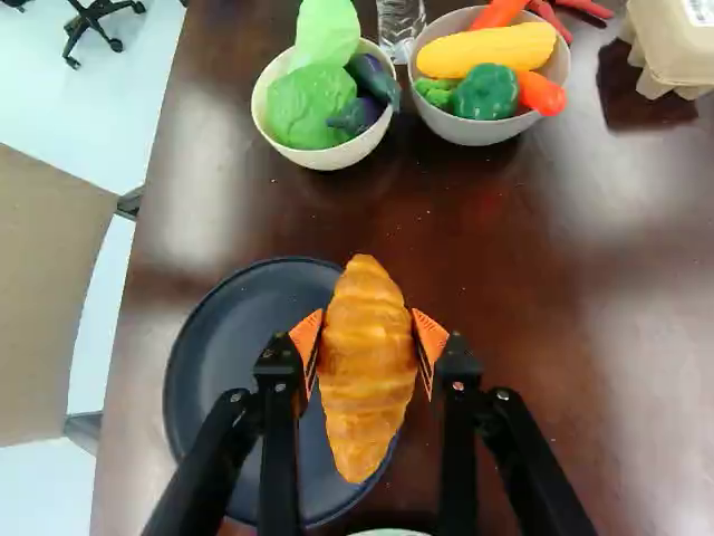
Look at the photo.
**Question:** Do you know how wide the croissant is? No need to be exact. Tell me briefly.
**Answer:** It's about 61 millimeters across.

**Question:** Figure out whether the bottle or the croissant is nearer the camera. Tell me briefly.
**Answer:** Pretty sure it's the croissant.

**Question:** Figure out the length of the croissant. No need to be exact. Tell me briefly.
**Answer:** Maybe 141 millimeters.

**Question:** Where along the depth axis is the empty dark plate, counting from the camera? No need to be exact. Tell me briefly.
**Answer:** Around 303 millimeters.

**Question:** What's the length of the vector from the croissant to the bottle? No need to be exact. Tell me briefly.
**Answer:** Estimated: 467 millimeters.

